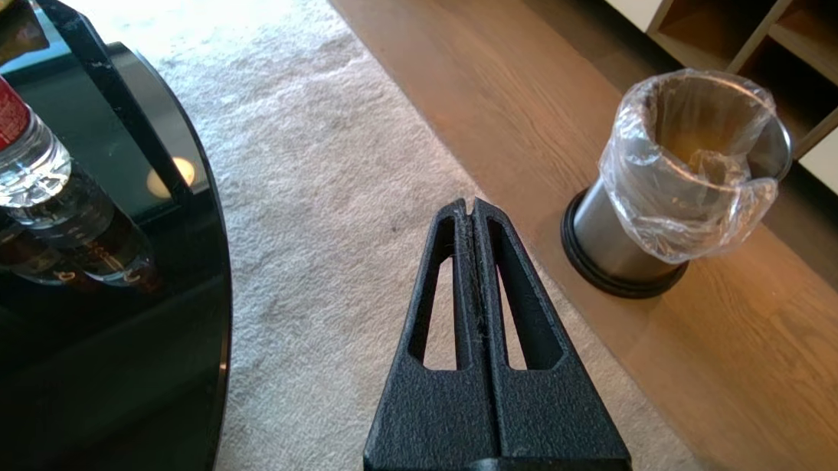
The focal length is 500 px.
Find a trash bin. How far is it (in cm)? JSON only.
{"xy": [679, 198], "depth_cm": 59.9}
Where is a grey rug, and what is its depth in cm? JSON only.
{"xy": [338, 173], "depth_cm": 93.1}
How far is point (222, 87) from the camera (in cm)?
102.1
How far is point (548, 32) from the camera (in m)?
1.153
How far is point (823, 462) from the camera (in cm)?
73.2
